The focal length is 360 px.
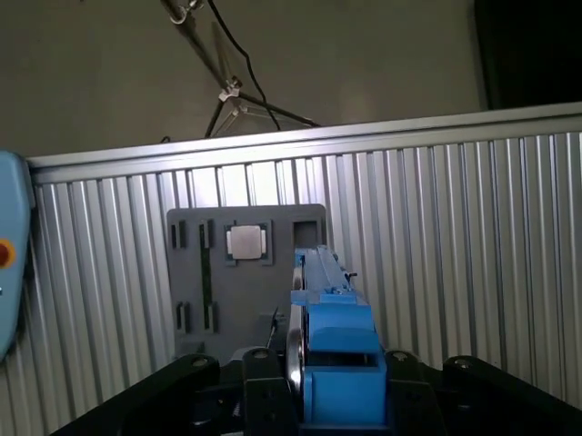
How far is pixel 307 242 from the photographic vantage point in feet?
1.526

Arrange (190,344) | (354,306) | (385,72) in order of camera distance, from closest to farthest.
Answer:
(354,306), (190,344), (385,72)

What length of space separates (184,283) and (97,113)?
3.632 ft

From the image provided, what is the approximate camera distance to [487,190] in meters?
0.480

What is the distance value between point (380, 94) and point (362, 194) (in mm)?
932

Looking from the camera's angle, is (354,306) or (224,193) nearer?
(354,306)

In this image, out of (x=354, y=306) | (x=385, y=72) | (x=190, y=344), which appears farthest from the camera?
(x=385, y=72)

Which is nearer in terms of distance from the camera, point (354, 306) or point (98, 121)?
point (354, 306)

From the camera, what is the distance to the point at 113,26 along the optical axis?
130.2 cm

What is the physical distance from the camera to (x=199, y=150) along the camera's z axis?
1.576 feet

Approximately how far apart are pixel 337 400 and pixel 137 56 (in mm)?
1480

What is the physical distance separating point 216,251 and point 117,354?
0.198 m

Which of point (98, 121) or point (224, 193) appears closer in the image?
point (224, 193)

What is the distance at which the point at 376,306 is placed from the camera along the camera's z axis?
1.588 ft

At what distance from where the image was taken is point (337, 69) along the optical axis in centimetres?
128.4

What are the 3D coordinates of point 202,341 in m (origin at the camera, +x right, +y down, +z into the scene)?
(-0.116, 0.156, 0.473)

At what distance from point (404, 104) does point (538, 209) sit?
90.0 centimetres

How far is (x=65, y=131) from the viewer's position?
129.8cm

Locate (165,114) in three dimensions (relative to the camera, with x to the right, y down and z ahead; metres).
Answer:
(-0.451, -0.392, 1.298)

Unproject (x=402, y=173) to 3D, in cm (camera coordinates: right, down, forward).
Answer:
(15.0, -6.7, 48.5)

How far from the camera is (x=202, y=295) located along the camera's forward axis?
45.9 centimetres

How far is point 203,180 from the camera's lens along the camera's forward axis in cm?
48.1

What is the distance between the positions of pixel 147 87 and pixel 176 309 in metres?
1.100
